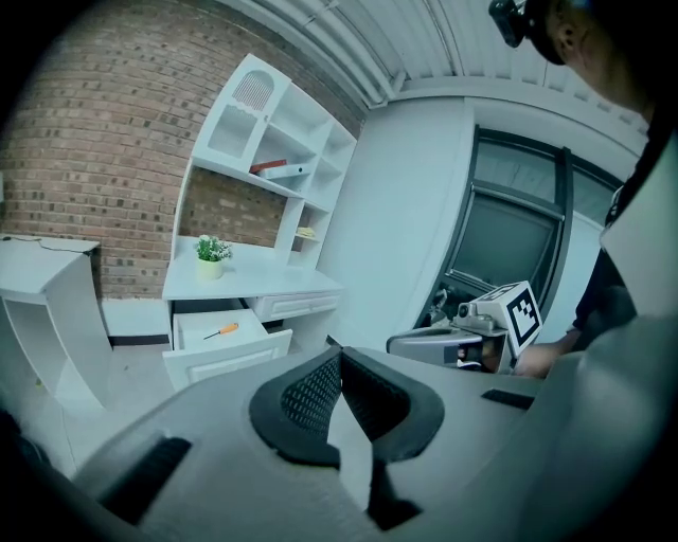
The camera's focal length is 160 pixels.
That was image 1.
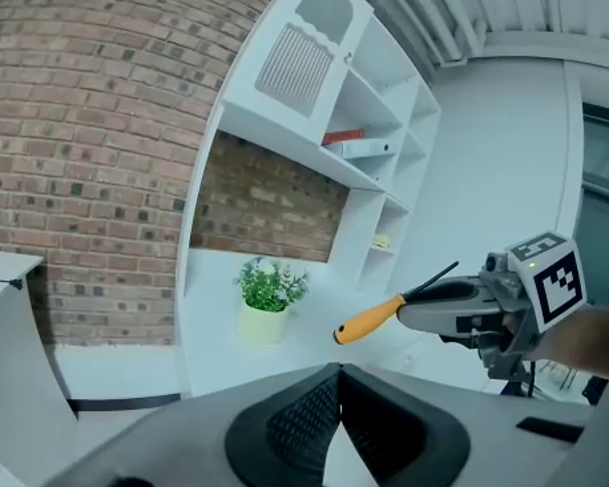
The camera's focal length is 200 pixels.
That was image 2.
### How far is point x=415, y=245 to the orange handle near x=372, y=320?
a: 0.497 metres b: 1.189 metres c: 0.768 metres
b

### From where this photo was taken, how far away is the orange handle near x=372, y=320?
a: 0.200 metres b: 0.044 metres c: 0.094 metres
a

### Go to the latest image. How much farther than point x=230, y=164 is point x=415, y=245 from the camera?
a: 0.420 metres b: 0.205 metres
a

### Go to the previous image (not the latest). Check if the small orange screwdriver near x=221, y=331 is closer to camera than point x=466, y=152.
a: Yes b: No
a

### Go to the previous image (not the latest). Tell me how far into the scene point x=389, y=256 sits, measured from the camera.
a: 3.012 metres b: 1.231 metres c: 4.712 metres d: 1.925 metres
b

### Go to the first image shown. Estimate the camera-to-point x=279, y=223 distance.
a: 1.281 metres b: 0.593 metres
a

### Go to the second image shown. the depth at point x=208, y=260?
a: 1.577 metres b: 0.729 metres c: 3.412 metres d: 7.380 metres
b

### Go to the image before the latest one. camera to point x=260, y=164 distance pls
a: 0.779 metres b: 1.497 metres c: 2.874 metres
a

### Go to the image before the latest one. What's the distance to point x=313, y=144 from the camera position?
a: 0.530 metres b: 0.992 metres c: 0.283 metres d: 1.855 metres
b

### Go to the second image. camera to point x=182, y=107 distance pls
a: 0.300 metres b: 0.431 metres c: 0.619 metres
c

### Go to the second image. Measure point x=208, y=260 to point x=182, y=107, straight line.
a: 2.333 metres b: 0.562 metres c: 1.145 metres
b

